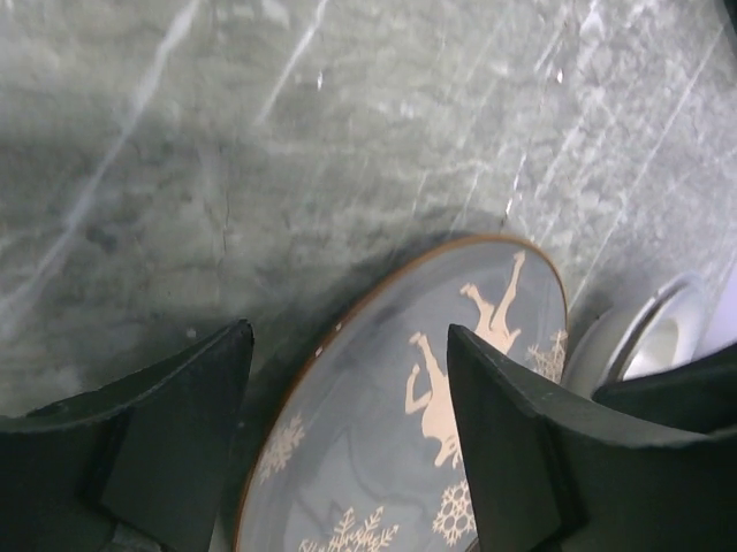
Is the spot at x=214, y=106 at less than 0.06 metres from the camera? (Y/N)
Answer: N.
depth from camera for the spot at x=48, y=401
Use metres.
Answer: 0.121
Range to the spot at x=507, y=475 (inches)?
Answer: 3.3
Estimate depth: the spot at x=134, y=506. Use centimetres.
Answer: 7.5
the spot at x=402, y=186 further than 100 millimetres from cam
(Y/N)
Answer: Y.
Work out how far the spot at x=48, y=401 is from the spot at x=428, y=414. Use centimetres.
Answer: 16.2
